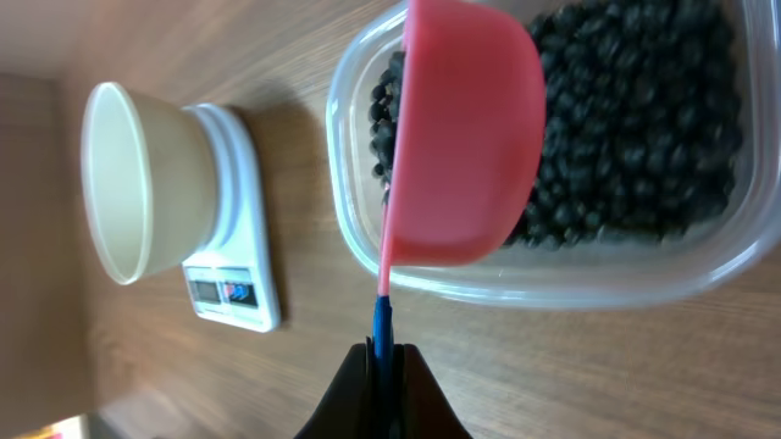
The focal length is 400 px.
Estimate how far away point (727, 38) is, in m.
0.120
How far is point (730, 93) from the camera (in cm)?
12.0
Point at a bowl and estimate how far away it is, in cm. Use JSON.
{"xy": [148, 162], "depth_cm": 27.6}
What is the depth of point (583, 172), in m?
0.150
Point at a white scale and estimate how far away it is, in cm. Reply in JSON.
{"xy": [226, 268], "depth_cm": 38.2}
